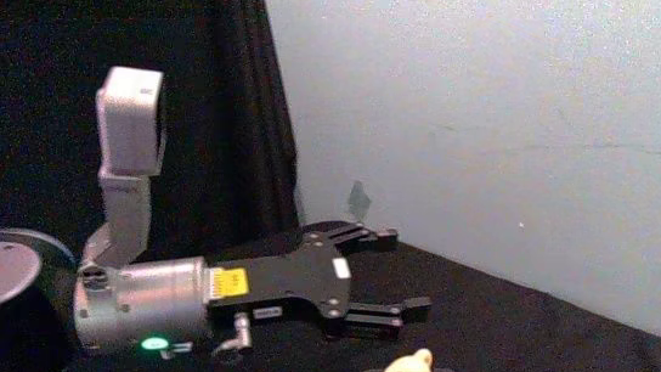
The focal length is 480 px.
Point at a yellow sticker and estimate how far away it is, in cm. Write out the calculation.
Pixel: (227, 281)
Edge pixels: (212, 284), (247, 282)
Span in pixels = sqrt((247 - 212)^2 + (284 - 282)^2) = 35 px
True span: about 2.3 cm
Distance = focal length * true span / span in pixels = 480 * 2.3 / 35 = 31.5 cm
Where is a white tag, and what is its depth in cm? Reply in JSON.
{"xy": [342, 265], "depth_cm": 34.7}
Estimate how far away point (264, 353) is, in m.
0.509
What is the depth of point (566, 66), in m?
0.464
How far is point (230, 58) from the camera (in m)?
0.885
